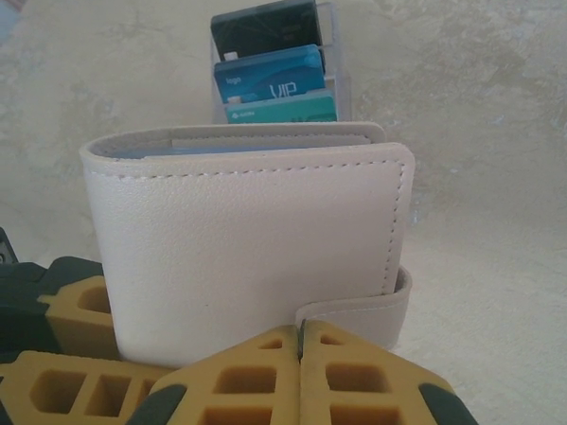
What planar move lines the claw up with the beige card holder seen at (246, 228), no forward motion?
left 13 millimetres, then up 31 millimetres
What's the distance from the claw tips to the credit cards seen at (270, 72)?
241 millimetres
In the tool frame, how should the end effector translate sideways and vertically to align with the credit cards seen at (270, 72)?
left 27 millimetres, then up 36 millimetres
